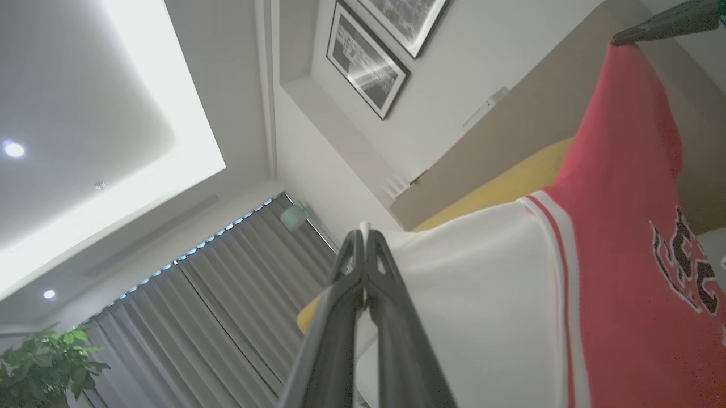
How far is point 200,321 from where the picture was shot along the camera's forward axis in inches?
120.87

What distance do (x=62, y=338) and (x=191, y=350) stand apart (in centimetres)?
112.0

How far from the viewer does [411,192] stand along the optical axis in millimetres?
1673

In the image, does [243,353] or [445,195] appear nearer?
[445,195]

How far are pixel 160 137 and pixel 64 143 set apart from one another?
566mm

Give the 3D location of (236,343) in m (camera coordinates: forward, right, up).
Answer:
(3.089, -1.430, -1.451)

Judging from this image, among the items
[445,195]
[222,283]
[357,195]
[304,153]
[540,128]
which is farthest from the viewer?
[222,283]

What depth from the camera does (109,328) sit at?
9.258 feet

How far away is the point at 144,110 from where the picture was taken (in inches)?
72.00

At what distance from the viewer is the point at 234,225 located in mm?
3493

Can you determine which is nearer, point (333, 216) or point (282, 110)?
point (282, 110)

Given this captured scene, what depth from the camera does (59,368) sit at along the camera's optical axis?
2013 millimetres

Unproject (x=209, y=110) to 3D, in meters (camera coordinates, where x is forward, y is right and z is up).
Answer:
(2.109, -1.186, 0.813)

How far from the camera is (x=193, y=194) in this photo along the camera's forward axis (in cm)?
289.0

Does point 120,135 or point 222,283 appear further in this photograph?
point 222,283

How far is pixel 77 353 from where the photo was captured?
86.24 inches

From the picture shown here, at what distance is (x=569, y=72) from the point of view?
2.508 feet

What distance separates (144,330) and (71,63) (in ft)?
8.885

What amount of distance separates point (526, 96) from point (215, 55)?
1.842m

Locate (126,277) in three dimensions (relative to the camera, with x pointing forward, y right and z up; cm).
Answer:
(297.4, -262.0, -69.2)

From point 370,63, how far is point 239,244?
272.3 centimetres

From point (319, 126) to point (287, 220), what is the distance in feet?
4.696

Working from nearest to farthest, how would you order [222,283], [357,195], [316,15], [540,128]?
[540,128]
[316,15]
[357,195]
[222,283]
